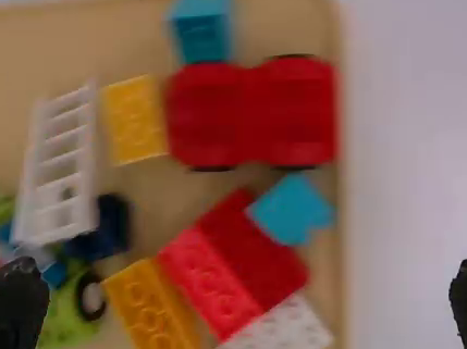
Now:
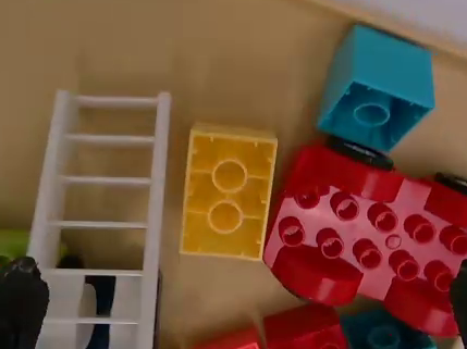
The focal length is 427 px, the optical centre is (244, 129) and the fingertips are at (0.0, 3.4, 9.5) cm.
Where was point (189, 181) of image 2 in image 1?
[109, 121]
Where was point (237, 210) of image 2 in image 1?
[144, 126]
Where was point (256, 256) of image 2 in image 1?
[165, 151]
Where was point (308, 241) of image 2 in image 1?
[193, 130]
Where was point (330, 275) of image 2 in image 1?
[214, 146]
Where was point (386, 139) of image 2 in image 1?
[223, 50]
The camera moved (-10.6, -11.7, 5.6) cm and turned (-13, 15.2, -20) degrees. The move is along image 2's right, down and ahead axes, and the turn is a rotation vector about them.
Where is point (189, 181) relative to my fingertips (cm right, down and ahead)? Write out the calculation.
Same point in image 1: (109, 121)
Lens distortion: small
With the camera's turn undone = (109, 121) rotated by (13, -15.2, 20) degrees = (-7, -62)
Shift in y = -62 - 181 = -243 px
Pixels from centre = -62 - 129 = -191 px
Depth = (focal length · move down - pixels from centre · move ahead) / shift = (427 · (-11.7) - (-191) · 5.6) / (-243) = (-4995.9 - (-1069.6)) / (-243) = -3926.3 / (-243) = 16.2 cm
Right of the camera = (x - centre x) · depth / focal length = (189 - 244) · 16.2 / 427 = -2.1 cm
Down from the camera = (y - centre y) · depth / focal length = (181 - 129) · 16.2 / 427 = 2.0 cm
Offset = (right, down, depth) - fingertips = (-2.1, 2.0, 16.2) - (0.0, 3.4, 9.5) = (-2.1, -1.4, 6.7) cm
Between the fingers? no
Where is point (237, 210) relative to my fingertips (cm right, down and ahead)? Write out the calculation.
Same point in image 1: (144, 126)
Lens distortion: small
With the camera's turn undone = (144, 126) rotated by (13, -15.2, 20) degrees = (35, -38)
Shift in y = -38 - 210 = -248 px
Pixels from centre = -38 - 129 = -167 px
Depth = (focal length · move down - pixels from centre · move ahead) / shift = (427 · (-11.7) - (-167) · 5.6) / (-248) = (-4995.9 - (-935.2)) / (-248) = -4060.7 / (-248) = 16.4 cm
Right of the camera = (x - centre x) · depth / focal length = (237 - 244) · 16.4 / 427 = -0.3 cm
Down from the camera = (y - centre y) · depth / focal length = (210 - 129) · 16.4 / 427 = 3.1 cm
Offset = (right, down, depth) - fingertips = (-0.3, 3.1, 16.4) - (0.0, 3.4, 9.5) = (-0.3, -0.3, 6.9) cm
Between the fingers? no
